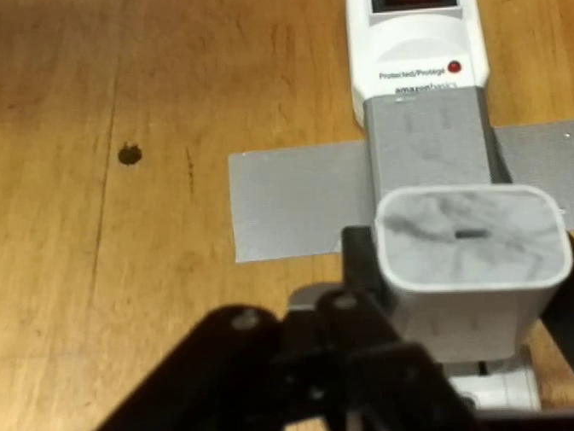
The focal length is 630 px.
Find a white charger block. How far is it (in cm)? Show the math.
Pixel: (472, 241)
Edge pixels: (383, 277), (571, 268)
Apparent size = √((571 - 383)² + (277 - 268)²) = 188 px
Actual size ≈ 4.2 cm
Depth = focal length · actual size / apparent size = 630 · 4.2 / 188 = 14.1 cm
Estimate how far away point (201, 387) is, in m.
0.097
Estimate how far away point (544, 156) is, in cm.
24.2
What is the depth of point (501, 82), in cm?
25.8
